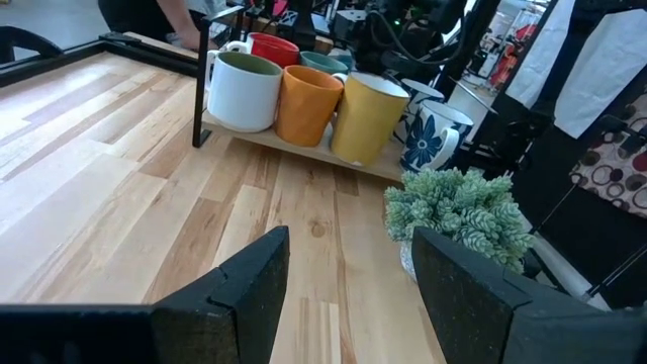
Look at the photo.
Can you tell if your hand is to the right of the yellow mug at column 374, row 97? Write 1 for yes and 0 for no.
0
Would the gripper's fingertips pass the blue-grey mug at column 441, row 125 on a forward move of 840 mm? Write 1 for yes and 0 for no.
1
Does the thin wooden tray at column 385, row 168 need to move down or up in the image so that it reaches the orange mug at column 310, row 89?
Up.
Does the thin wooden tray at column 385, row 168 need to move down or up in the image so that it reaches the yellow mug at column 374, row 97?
Up.
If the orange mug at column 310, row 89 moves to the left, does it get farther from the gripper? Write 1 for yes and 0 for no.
1
